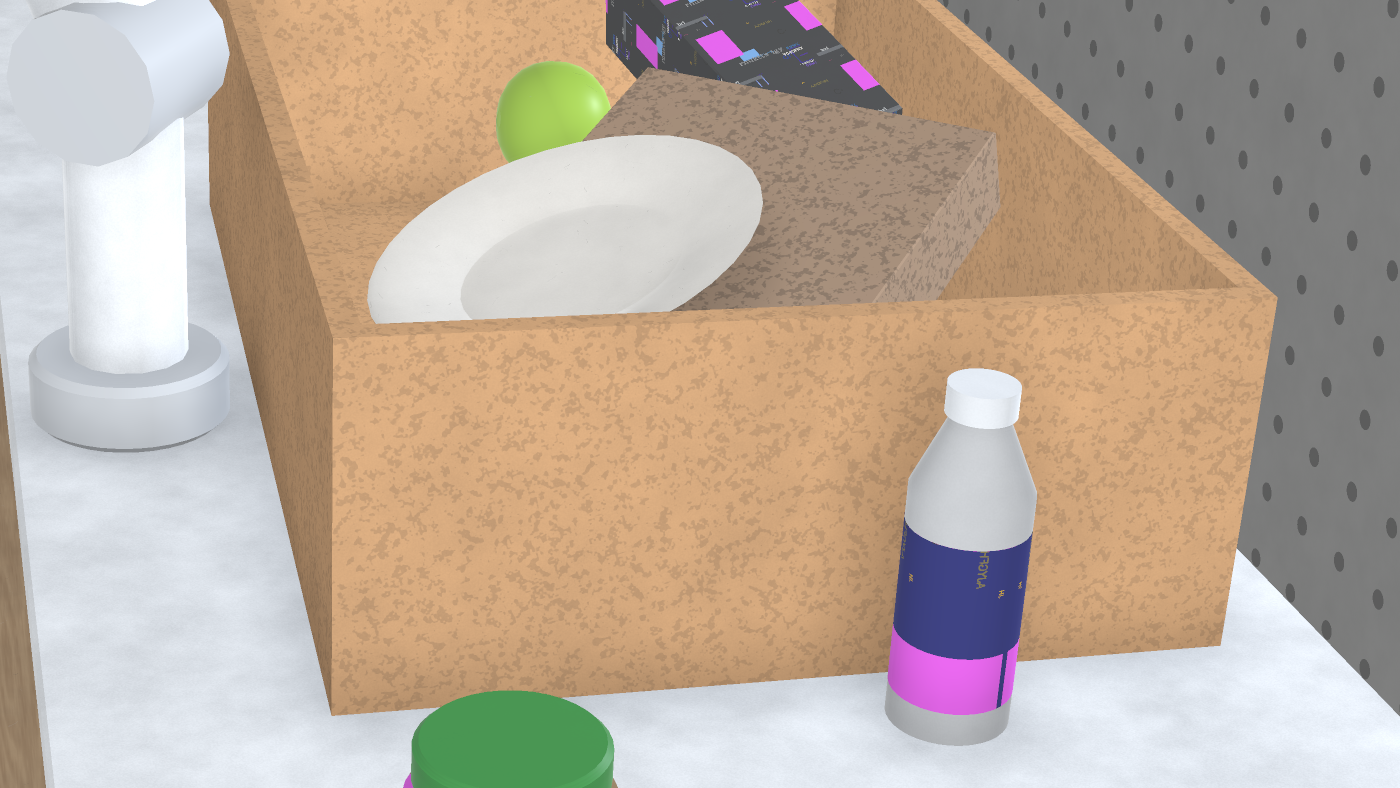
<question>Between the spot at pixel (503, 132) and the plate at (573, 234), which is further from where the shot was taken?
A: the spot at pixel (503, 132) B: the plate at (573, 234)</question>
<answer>A</answer>
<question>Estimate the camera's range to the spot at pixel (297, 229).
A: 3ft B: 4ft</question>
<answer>B</answer>
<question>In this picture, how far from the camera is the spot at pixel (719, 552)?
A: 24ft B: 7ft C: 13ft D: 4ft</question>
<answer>D</answer>
